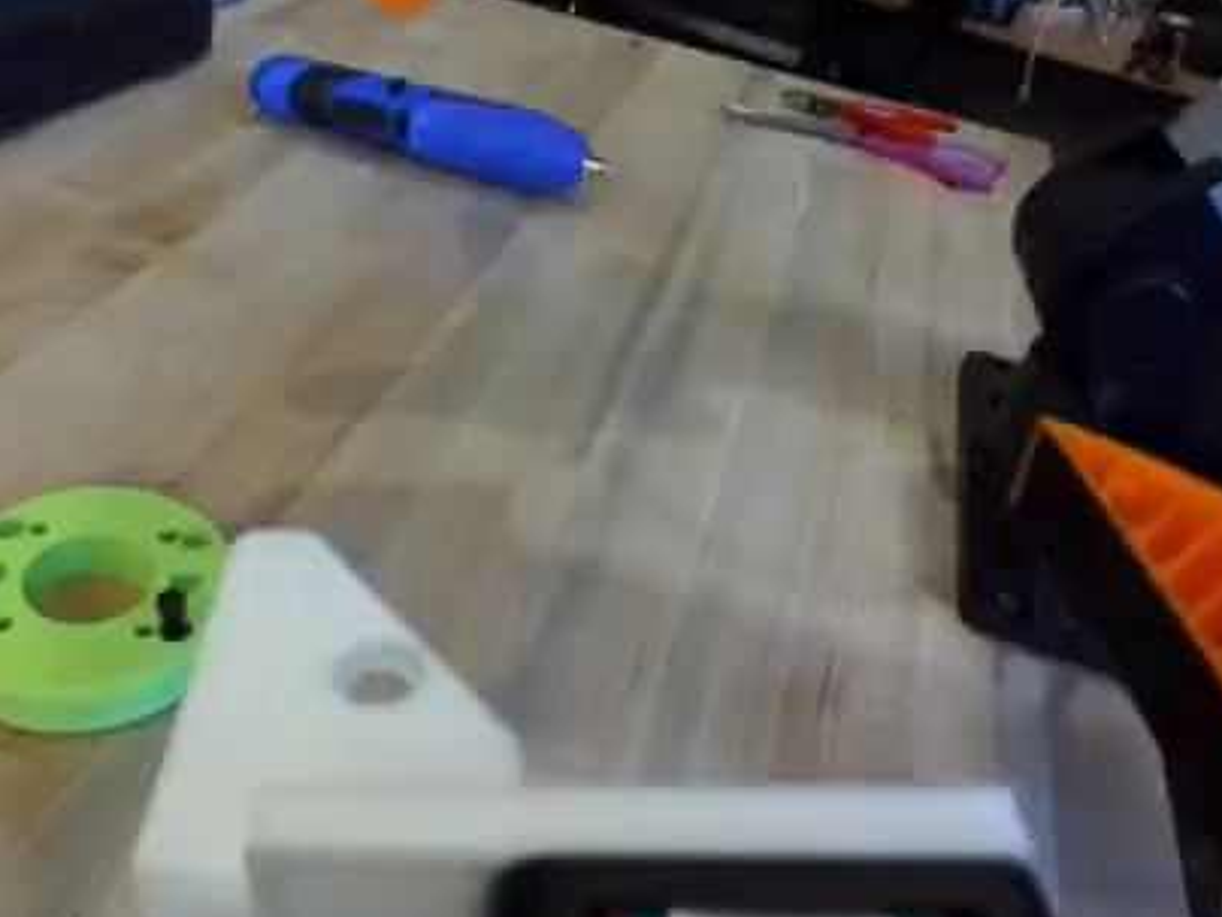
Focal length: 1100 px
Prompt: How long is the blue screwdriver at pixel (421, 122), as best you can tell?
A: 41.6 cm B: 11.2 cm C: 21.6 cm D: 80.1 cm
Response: C: 21.6 cm

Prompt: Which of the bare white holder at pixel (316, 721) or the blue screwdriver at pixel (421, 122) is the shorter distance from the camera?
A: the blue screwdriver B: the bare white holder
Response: B: the bare white holder

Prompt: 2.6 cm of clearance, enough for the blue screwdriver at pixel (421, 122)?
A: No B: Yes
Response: A: No

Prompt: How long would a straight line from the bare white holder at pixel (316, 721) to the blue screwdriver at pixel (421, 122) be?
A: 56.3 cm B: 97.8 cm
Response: A: 56.3 cm

